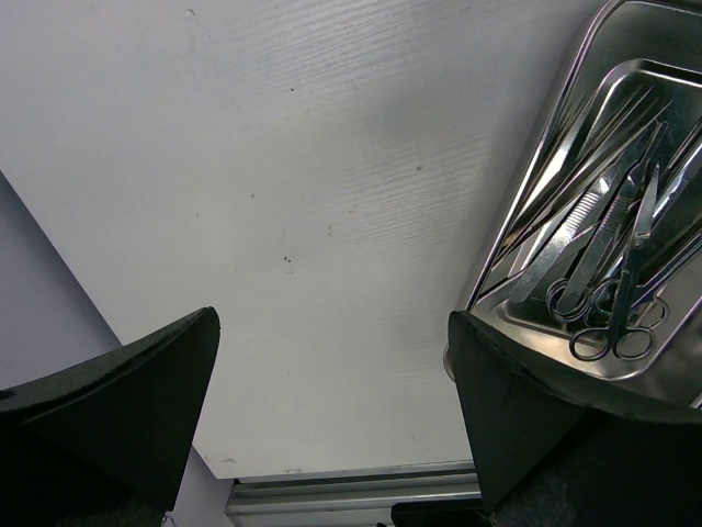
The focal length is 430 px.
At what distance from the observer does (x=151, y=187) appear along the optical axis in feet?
0.98

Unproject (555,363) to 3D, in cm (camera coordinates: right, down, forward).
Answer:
(4.6, 2.1, 9.4)

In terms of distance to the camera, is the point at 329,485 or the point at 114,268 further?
the point at 329,485

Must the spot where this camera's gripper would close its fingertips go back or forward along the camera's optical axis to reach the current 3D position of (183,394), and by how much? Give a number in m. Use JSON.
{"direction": "back", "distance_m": 0.031}

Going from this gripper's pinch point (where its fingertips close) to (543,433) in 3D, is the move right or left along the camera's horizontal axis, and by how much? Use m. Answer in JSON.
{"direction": "right", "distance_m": 0.040}

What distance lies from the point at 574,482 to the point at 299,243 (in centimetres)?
25.0

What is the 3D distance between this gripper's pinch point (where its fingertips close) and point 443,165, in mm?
149

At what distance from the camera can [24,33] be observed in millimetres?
259

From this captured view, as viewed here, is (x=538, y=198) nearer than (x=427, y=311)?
Yes

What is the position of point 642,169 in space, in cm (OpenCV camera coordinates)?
(16.4, -5.5, 23.7)

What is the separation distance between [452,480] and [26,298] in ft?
1.29

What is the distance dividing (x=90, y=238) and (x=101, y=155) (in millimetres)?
72

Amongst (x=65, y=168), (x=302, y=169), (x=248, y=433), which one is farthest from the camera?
(x=248, y=433)

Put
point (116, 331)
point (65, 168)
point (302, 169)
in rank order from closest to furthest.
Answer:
point (302, 169) < point (65, 168) < point (116, 331)

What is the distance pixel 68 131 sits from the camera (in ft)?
0.94

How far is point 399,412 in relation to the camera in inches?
14.36

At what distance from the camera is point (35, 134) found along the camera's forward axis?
0.29 metres

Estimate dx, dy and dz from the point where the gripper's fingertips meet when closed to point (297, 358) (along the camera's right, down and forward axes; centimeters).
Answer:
(-3.7, 5.6, 20.4)

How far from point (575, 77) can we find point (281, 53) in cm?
15.9

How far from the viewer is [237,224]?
0.990 ft

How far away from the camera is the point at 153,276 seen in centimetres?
33.6

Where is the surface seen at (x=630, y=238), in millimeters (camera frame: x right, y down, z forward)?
(167, -18, 254)

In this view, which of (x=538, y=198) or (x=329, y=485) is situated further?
(x=329, y=485)

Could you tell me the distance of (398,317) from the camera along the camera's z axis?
1.044ft

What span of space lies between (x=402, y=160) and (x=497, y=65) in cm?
7.2

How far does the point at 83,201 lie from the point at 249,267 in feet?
0.43

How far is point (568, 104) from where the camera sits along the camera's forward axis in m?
0.23
